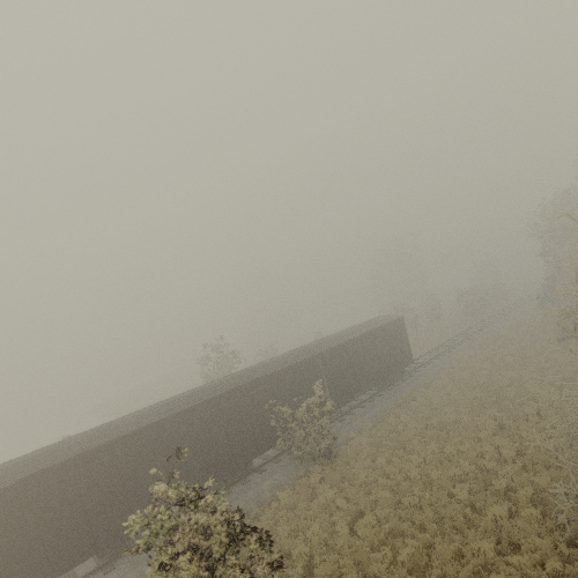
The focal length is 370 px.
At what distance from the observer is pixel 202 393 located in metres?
17.5

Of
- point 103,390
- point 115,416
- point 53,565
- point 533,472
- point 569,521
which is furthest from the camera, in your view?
point 103,390

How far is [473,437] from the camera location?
16.9m

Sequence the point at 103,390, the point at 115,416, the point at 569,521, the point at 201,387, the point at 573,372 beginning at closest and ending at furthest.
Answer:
1. the point at 569,521
2. the point at 201,387
3. the point at 573,372
4. the point at 115,416
5. the point at 103,390

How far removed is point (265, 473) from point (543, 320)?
32.0m

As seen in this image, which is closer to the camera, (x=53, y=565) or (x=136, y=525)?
(x=136, y=525)

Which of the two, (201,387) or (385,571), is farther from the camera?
(201,387)

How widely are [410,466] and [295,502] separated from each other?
17.5 ft

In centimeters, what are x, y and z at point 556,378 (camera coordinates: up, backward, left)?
(-538, -2036, -1591)

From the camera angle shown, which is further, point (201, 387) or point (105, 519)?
point (201, 387)

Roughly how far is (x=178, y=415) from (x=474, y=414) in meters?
15.5

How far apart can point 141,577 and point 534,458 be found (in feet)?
51.4

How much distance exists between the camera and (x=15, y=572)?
11937 millimetres

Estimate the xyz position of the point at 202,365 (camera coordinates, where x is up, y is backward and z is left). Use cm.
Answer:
(-659, -3121, 706)

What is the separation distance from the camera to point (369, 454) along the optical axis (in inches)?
718

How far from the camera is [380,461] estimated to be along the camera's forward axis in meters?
16.6

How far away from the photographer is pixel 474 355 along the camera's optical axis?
29040mm

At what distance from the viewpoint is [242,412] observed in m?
17.7

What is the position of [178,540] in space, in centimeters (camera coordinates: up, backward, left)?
(-610, -876, 263)
